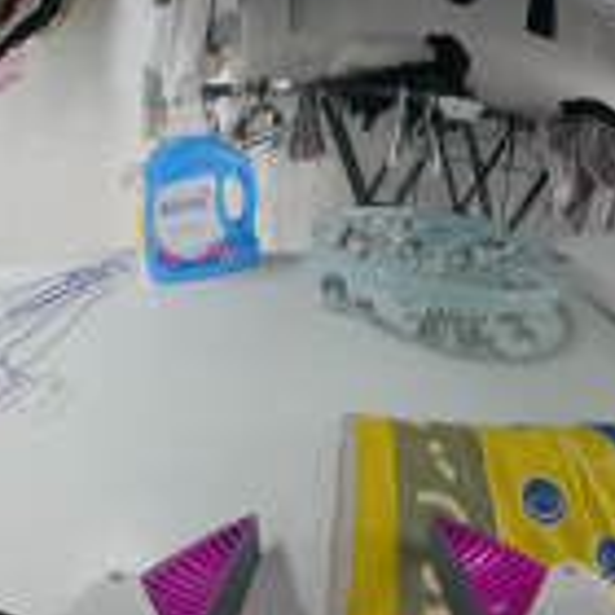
How far is point x=300, y=151 from where the picture was taken? Report lengths in inches. 47.7 inches
Depth of point x=261, y=481 from the viewer? Report lengths in inches. 8.9 inches
Determine whether point x=428, y=177 or point x=410, y=415 is closer to the camera. point x=410, y=415
Compare the depth of point x=524, y=265 and point x=507, y=498. Which is farther? point x=524, y=265
Given 5 inches, is point x=63, y=516 nearer the camera than that? no
